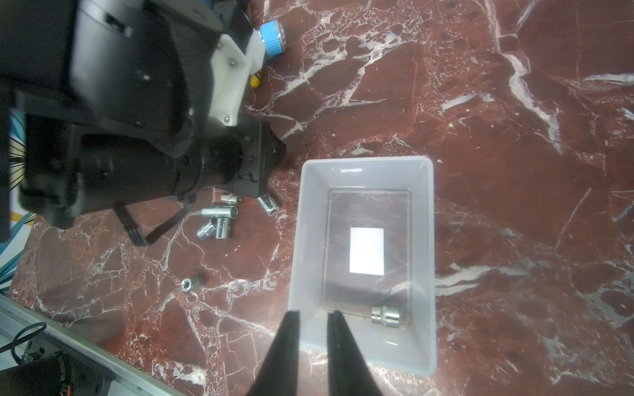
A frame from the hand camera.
Work out which of the storage box at (x=430, y=240) and the desktop at (x=480, y=102) is closer to the camera. Tell me briefly. The storage box.
Work out which of point (x=318, y=133) and point (x=534, y=181) is closer to the camera. Tell me briefly. Point (x=534, y=181).
Work out which of point (x=502, y=82) and point (x=146, y=102) is closer to the camera. Tell me briefly. Point (x=146, y=102).
Work out which of point (x=503, y=309) and point (x=187, y=280) is closer to the camera. Tell me briefly. Point (x=503, y=309).
